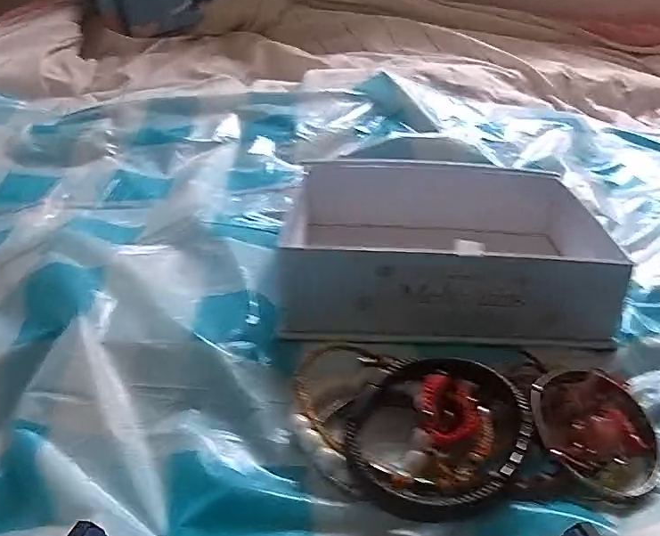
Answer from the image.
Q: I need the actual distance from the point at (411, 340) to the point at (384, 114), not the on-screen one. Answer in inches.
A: Roughly 14.1in.
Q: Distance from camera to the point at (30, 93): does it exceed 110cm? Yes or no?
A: No.
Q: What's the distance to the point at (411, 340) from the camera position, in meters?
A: Roughly 0.266m.
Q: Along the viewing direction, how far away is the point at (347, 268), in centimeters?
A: Roughly 25.4cm.
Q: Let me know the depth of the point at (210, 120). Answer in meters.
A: Roughly 0.571m.
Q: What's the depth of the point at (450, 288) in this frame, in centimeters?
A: Roughly 25.4cm.
